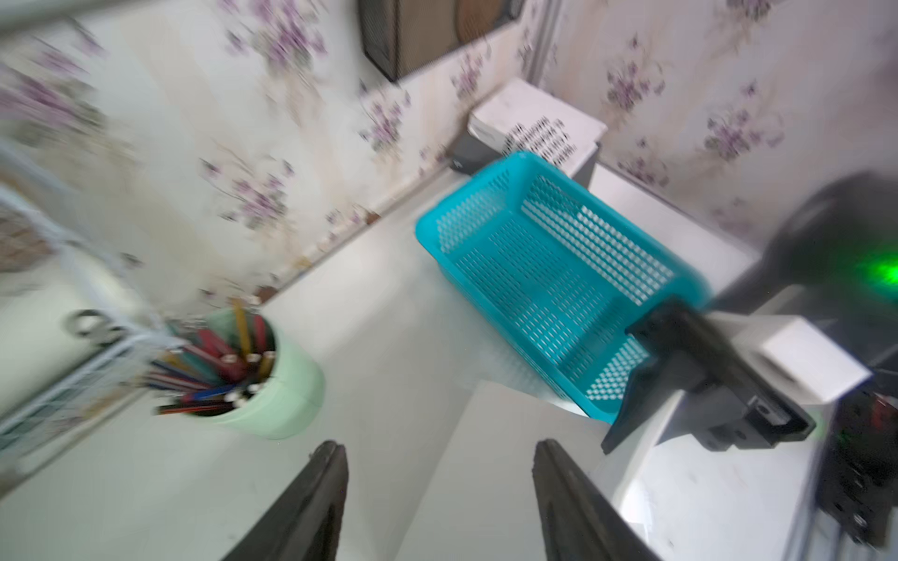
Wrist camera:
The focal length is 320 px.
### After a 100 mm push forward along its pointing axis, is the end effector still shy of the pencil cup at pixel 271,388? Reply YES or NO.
YES.

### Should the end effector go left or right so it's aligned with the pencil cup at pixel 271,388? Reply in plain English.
Relative to my fingers, the pencil cup at pixel 271,388 is on my left.

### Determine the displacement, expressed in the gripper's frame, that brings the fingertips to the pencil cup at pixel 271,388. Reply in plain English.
Measured from the fingertips in the gripper frame, the pencil cup at pixel 271,388 lies 163 mm to the left, 137 mm down and 161 mm forward.

